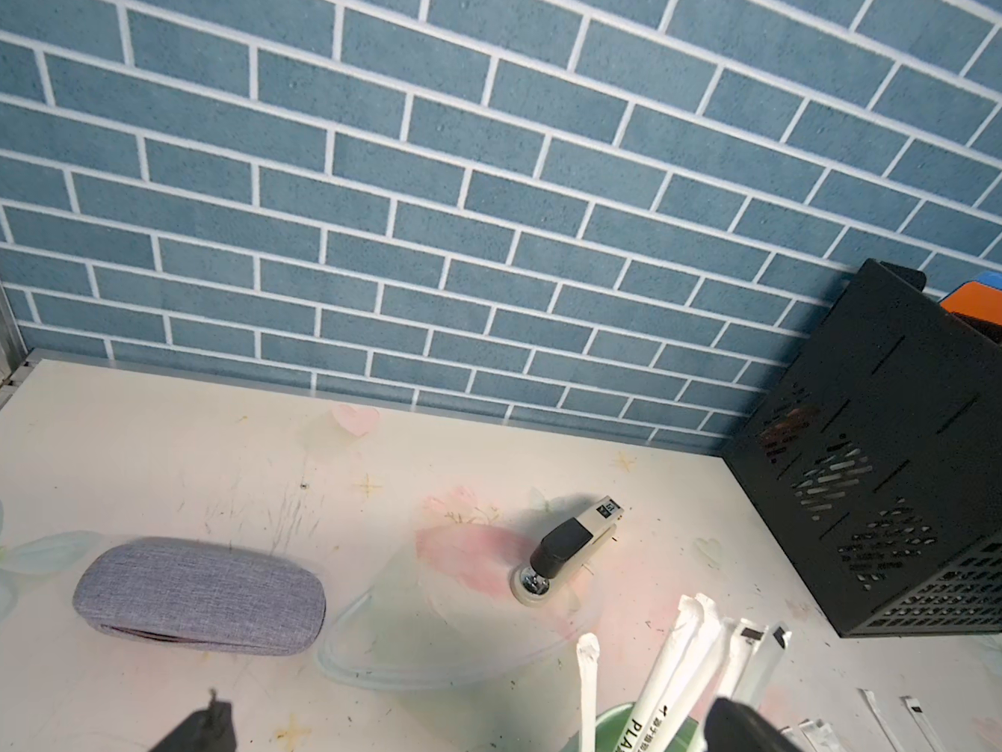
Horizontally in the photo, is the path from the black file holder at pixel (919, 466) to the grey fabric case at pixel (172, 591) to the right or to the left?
Left.

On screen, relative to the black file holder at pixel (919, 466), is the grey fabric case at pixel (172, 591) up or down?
Down.

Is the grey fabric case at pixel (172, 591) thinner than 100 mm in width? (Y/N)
Y.

